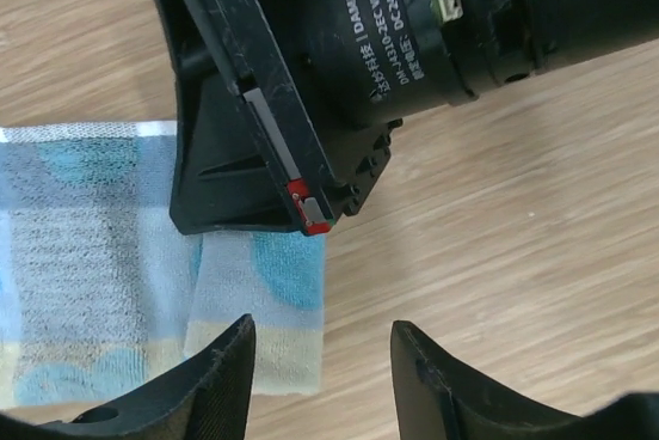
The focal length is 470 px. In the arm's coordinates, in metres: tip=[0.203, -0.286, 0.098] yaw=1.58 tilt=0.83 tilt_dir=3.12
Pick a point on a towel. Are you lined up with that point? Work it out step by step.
Towel: at (82, 294)
Where the gripper would land if lowered straight down: (324, 307)
Offset right in the image ≈ -0.109 m
Offset up in the image ≈ 0.006 m
Image right, in the arm's axes = (cos(yaw), sin(yaw)) = (cos(1.58), sin(1.58)) = (-0.009, 1.000)
Image up, in the arm's axes = (-sin(yaw), cos(yaw)) = (-1.000, -0.009)
Move = offset right × image right + offset up × image up = -0.109 × (-0.009, 1.000) + 0.006 × (-1.000, -0.009) = (-0.005, -0.109) m
New position = tip + move = (0.203, -0.286) + (-0.005, -0.109) = (0.198, -0.395) m
Length of the move = √((-0.005)² + (-0.109)²) = 0.109 m
Lined up (within 0.02 m)? 0.109 ≥ 0.02, so no
